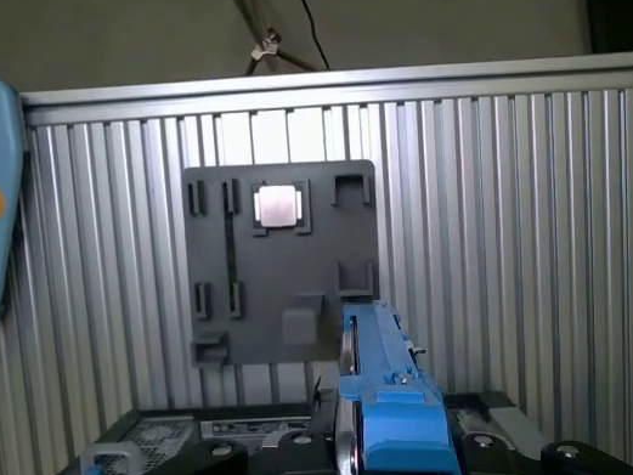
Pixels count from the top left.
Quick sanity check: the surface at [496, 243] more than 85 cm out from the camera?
no
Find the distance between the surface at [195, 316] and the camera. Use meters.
Close to 0.505 m.
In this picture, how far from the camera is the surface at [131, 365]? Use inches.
Around 21.2 in.
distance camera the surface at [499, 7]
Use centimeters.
It's 127.7 cm away.
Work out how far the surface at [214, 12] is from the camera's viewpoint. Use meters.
That's 1.319 m.
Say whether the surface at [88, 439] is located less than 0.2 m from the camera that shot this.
no
